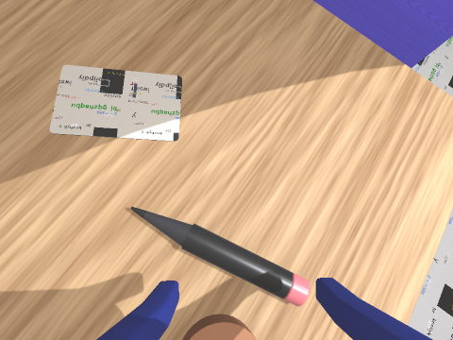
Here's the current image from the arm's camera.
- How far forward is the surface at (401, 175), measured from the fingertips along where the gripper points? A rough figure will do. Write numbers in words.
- Eighty-one millimetres.
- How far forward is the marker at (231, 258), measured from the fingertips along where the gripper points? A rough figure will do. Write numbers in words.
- Thirty-one millimetres.
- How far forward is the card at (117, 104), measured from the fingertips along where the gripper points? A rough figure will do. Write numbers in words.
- Sixty-two millimetres.
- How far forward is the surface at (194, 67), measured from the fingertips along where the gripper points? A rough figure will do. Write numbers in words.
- Seventy-nine millimetres.
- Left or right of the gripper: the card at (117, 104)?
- Left.
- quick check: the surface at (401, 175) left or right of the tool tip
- Right.
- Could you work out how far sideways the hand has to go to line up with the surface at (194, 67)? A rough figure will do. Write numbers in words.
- Left thirty-five millimetres.
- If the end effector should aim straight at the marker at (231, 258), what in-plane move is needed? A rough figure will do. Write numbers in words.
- Left seven millimetres and up six millimetres.
